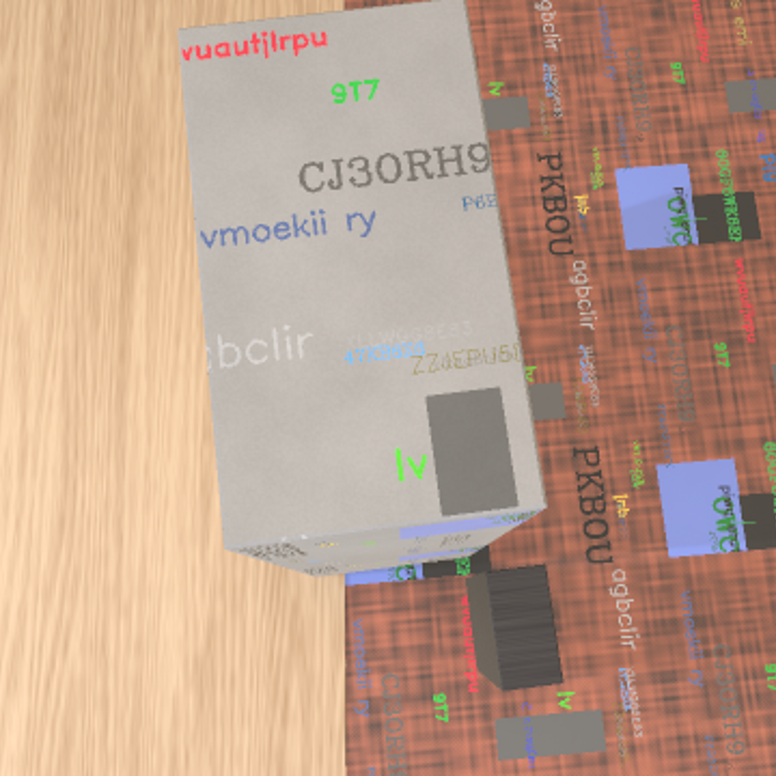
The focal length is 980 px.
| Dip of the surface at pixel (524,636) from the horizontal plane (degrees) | 0° |
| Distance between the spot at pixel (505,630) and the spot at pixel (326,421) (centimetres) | 16.2 centimetres |
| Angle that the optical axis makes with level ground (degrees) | 78° |
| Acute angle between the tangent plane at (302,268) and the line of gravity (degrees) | 90° |
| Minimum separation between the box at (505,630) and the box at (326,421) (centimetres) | 1.0 centimetres |
